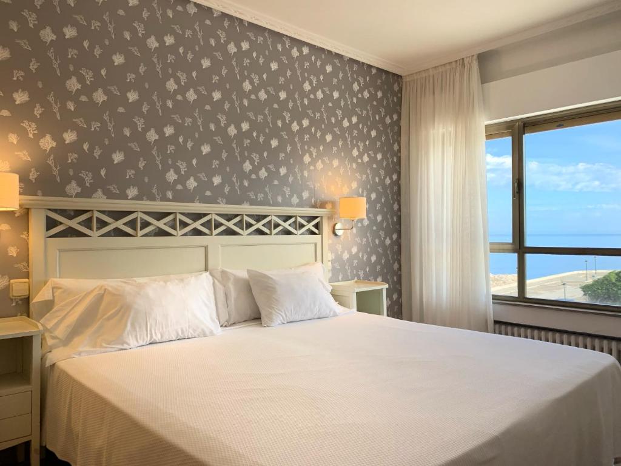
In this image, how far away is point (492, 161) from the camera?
4.32 m

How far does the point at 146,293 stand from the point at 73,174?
83cm

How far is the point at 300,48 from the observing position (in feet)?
12.6

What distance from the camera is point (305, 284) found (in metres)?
3.22

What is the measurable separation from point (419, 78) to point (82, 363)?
12.6 ft

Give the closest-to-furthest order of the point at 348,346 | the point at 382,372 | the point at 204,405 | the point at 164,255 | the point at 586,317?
the point at 204,405
the point at 382,372
the point at 348,346
the point at 164,255
the point at 586,317

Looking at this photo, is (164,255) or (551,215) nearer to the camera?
(164,255)

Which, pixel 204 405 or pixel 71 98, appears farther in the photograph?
pixel 71 98

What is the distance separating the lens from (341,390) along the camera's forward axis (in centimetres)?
179

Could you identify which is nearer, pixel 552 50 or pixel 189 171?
pixel 189 171

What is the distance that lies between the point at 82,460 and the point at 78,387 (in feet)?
0.95

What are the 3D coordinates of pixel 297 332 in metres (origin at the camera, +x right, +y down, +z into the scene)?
(-0.08, 0.59, 2.78)

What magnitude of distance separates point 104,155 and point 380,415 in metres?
2.20

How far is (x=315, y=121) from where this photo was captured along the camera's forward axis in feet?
13.0

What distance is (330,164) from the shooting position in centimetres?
407

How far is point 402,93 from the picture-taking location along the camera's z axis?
186 inches

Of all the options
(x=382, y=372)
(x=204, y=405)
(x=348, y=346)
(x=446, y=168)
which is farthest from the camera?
(x=446, y=168)

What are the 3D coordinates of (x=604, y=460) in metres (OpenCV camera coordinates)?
(1.22, 0.94, 1.94)

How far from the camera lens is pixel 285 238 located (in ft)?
11.9

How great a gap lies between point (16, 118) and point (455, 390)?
2548 millimetres

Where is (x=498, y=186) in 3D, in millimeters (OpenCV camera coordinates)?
(1713, -422, 4250)

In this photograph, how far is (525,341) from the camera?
2.57m

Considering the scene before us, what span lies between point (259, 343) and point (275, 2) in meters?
2.34
